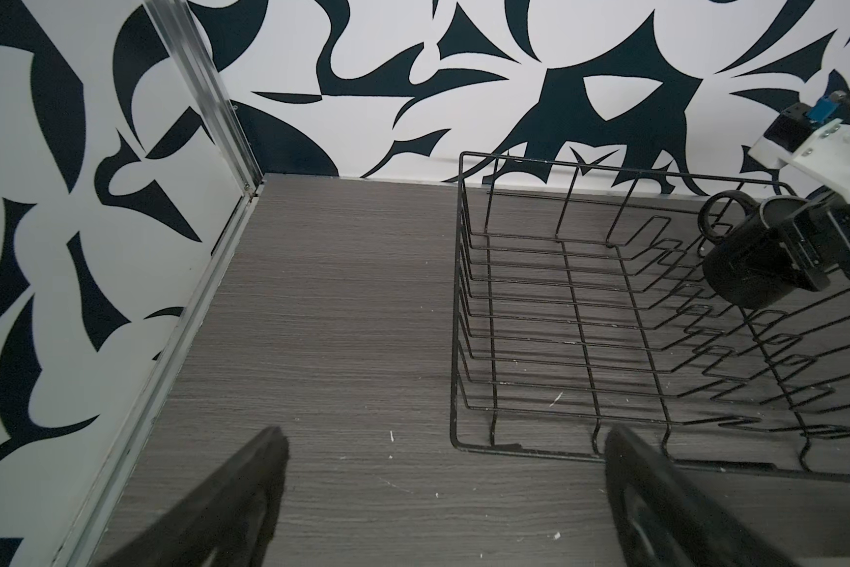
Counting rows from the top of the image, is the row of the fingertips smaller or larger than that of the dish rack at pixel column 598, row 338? larger
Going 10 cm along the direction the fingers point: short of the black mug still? yes
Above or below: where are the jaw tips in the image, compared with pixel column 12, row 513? above
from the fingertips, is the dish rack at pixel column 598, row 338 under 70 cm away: yes
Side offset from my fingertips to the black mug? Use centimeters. right 29.6 cm
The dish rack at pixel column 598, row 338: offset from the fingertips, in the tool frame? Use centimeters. right 20.2 cm; down 18.2 cm; forward 26.8 cm
